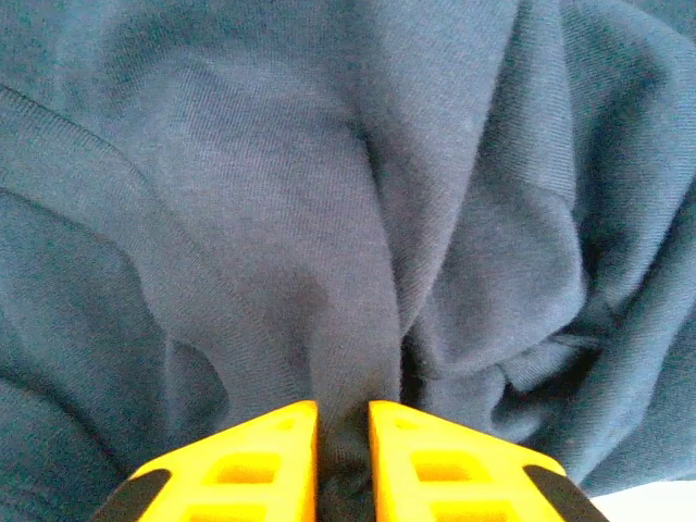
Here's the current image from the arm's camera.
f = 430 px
Is it pixel (x=455, y=220) or pixel (x=62, y=235) that's closer to the camera?
pixel (x=455, y=220)

Need depth of pixel (x=314, y=330) from the camera.
8.7 cm

Find the depth of pixel (x=99, y=57).
9.1 cm

Judging from the image, how far is pixel (x=455, y=220) from pixel (x=212, y=185)?
4.7 cm

Camera distance of pixel (x=394, y=231)?
8.7 cm

